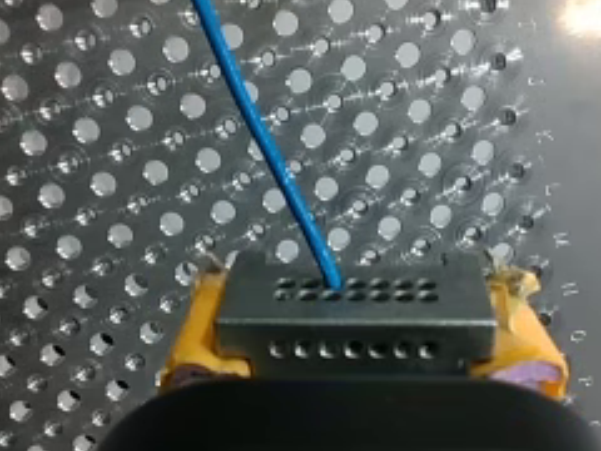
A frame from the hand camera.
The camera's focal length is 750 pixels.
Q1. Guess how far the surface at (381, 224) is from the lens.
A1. Depth: 11.2 in.

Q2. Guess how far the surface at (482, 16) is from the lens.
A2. Depth: 10.5 in.

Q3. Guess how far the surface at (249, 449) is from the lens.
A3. Depth: 3.0 in.

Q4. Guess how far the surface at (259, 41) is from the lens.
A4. Depth: 10.8 in.

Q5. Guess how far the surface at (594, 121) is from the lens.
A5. Depth: 10.7 in.

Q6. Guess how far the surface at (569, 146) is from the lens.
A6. Depth: 10.8 in.

